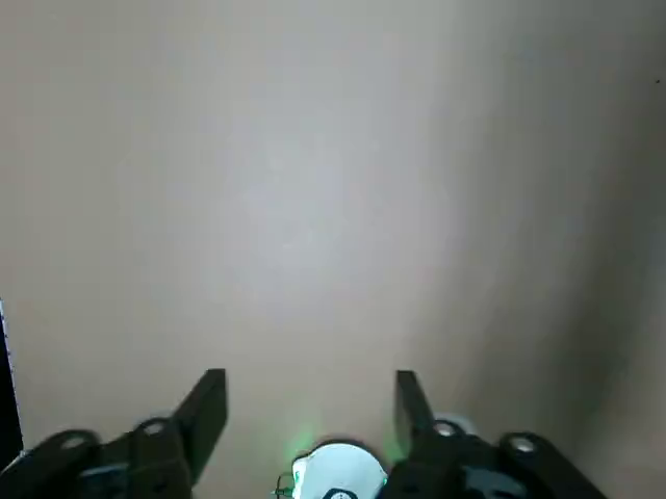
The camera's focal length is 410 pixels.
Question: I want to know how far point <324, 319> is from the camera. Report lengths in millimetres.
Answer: Roughly 646mm

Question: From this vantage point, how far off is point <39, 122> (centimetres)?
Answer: Roughly 60.6cm

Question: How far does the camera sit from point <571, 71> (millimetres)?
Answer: Roughly 494mm

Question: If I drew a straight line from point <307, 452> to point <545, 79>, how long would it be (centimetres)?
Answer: Roughly 70.3cm

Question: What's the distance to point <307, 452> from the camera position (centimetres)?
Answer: Roughly 73.7cm

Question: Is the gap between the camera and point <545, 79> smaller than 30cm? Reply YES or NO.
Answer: NO

